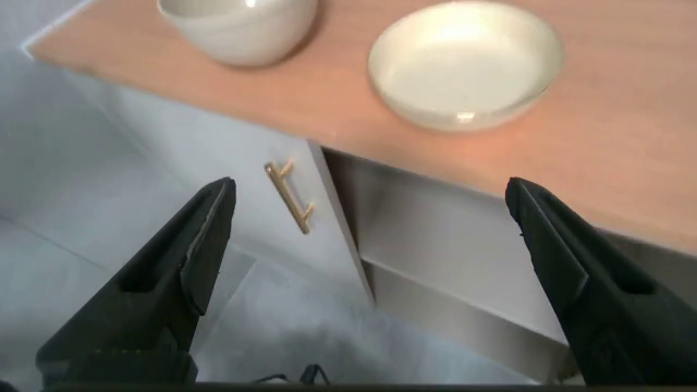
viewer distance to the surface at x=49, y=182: 57.0 centimeters
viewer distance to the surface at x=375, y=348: 92.4 centimeters
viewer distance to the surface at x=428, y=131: 27.1 centimeters
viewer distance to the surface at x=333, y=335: 95.9 centimeters
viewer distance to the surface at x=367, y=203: 66.5 centimeters
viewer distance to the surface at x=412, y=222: 62.9 centimeters
